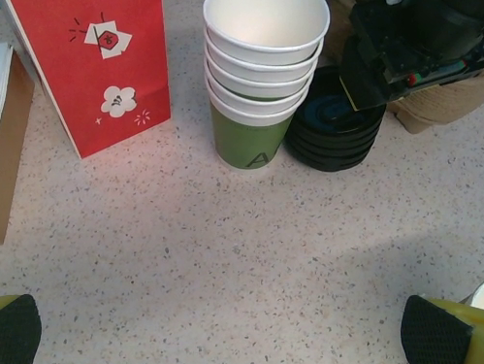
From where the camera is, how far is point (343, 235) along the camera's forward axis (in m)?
0.368

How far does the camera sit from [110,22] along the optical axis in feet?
0.943

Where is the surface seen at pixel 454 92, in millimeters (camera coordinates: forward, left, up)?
(357, -194, 82)

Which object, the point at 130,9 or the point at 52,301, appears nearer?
the point at 130,9

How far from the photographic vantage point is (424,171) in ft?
1.360

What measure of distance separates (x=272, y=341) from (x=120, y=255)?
5.99 inches

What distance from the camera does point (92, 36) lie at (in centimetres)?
28.7

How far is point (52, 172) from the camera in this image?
0.376 meters

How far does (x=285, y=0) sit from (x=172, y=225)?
0.216 metres

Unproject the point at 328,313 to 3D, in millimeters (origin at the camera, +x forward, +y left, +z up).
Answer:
(330, -74, -113)

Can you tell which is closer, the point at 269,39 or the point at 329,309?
the point at 269,39

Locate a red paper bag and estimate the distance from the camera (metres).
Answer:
(80, 33), 0.279 metres

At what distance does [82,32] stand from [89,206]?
163mm

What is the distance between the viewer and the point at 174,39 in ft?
1.610

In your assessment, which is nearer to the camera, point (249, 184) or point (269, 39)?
point (269, 39)

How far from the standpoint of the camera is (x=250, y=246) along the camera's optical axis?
0.355 m

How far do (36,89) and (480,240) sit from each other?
506 millimetres

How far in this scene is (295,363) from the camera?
0.307m
